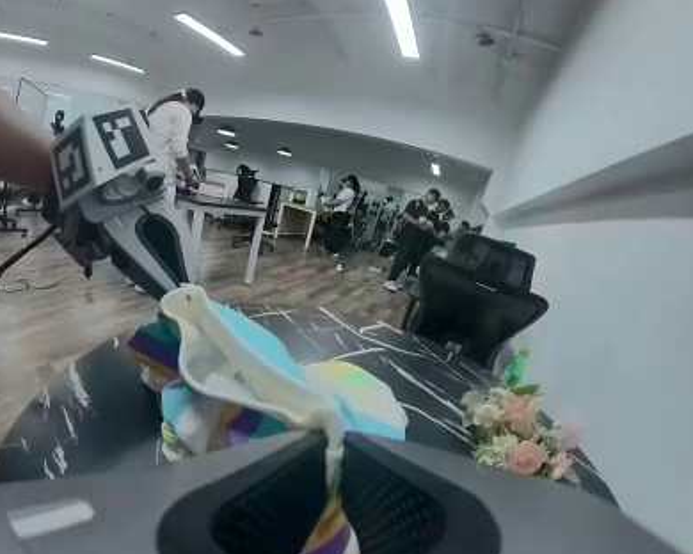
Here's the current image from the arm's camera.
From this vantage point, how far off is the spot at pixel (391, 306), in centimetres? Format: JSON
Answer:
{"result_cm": 321.2}
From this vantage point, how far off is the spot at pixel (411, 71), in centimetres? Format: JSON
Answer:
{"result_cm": 339.1}
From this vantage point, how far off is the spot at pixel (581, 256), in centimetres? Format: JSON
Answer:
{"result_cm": 111.1}
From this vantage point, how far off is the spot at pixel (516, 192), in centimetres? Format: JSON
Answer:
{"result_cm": 244.1}
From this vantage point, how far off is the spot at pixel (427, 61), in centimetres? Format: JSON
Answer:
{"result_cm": 303.6}
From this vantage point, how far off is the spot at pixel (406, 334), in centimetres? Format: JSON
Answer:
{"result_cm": 63.2}
